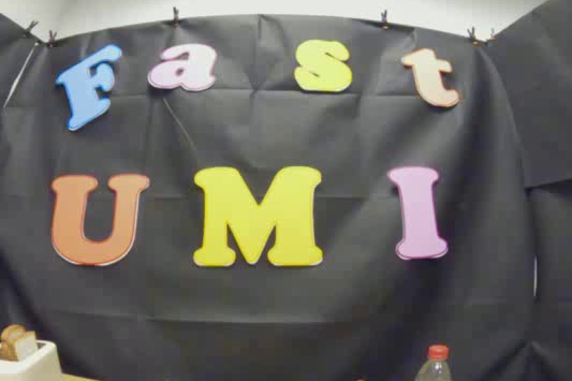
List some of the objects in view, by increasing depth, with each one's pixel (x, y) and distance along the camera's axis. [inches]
orange letter: [69, 239]; 35.4 in
blue letter: [83, 82]; 37.8 in
pink letter: [421, 238]; 37.8 in
yellow letter: [286, 209]; 38.0 in
pink letter: [188, 67]; 39.2 in
yellow letter: [322, 68]; 40.3 in
orange letter: [427, 70]; 40.5 in

